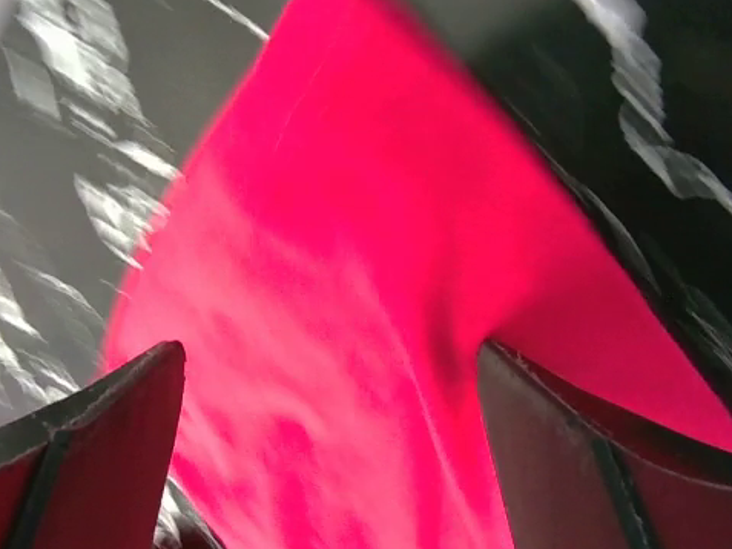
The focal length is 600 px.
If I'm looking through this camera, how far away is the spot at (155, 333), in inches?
The spot at (155, 333) sits about 8.3 inches away.
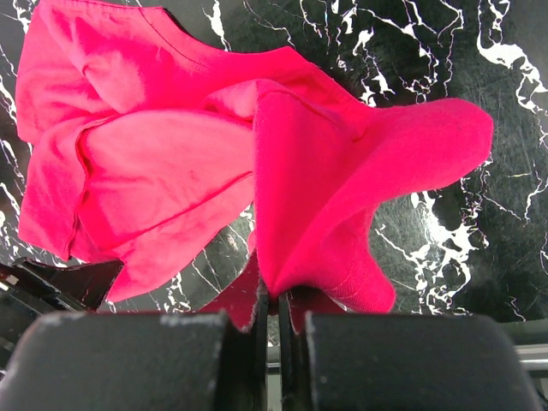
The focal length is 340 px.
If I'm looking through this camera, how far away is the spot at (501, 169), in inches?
The spot at (501, 169) sits about 10.7 inches away.
